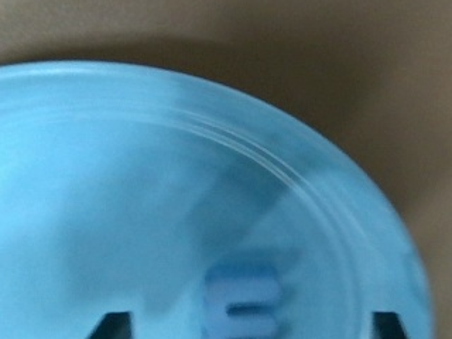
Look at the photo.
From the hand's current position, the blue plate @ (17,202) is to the left.
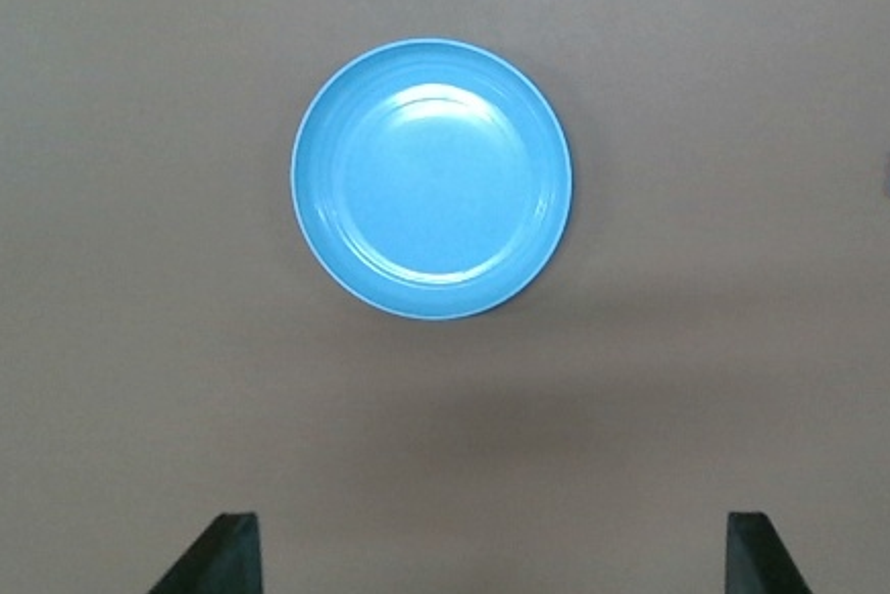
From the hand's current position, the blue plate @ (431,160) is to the left.
